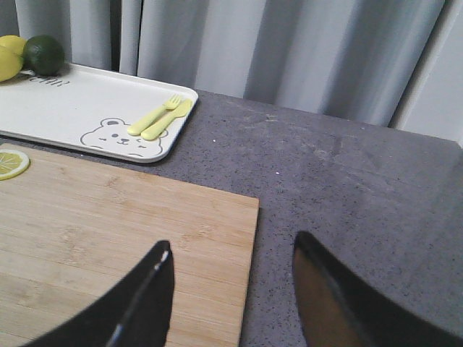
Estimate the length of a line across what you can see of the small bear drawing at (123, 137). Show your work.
True size ≈ 10.4 cm
Edge pixels: (94, 130), (161, 146)
Apparent size = √((161 − 94)² + (146 − 130)²) = 69 px
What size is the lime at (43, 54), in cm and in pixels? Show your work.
True size ≈ 6.8 cm
Edge pixels: (35, 71), (52, 38)
Apparent size = √((52 − 35)² + (71 − 38)²) = 37 px
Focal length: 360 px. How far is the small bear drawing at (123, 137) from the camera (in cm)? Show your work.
Distance = focal length × true size ÷ apparent size = 360 × 10.4 ÷ 69 = 54.3 cm
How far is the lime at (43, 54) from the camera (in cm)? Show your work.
Distance = focal length × true size ÷ apparent size = 360 × 6.8 ÷ 37 = 66.2 cm
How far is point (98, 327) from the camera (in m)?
0.068
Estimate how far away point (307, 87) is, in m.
0.727
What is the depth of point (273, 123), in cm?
65.4
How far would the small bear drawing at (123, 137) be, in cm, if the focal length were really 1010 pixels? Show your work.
Distance = focal length × true size ÷ apparent size = 1010 × 10.4 ÷ 69 = 152.2 cm
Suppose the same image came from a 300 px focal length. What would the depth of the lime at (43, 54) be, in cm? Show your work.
Distance = focal length × true size ÷ apparent size = 300 × 6.8 ÷ 37 = 55.1 cm
